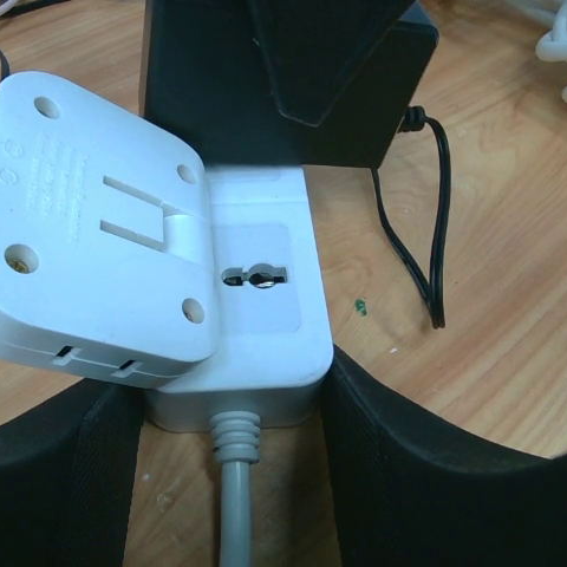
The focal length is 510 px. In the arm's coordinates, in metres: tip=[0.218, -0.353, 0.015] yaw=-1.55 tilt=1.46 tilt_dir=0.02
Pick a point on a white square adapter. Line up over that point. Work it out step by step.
White square adapter: pixel (132, 274)
Where the gripper would land: (238, 352)
Gap right in the picture ≈ -0.021 m
Gap up in the picture ≈ -0.010 m (measured parallel to the ground, though from here the point appears above the landing spot)
Picture right, in the arm's axes = (cos(yaw), sin(yaw)) = (cos(-1.55), sin(-1.55)) = (0.021, -1.000)
Picture up, in the arm's axes = (-sin(yaw), cos(yaw)) = (1.000, 0.021)
Move = gap right · picture right + gap up · picture up = -0.021 · (0.021, -1.000) + (-0.010) · (1.000, 0.021) = (-0.010, 0.021) m
Target = tip + move = (0.218, -0.353) + (-0.010, 0.021) = (0.208, -0.332) m
Length of the move = √((-0.010)² + 0.021²) = 0.023 m
Lined up before moving (within 0.02 m)? 0.023 ≥ 0.02, so no
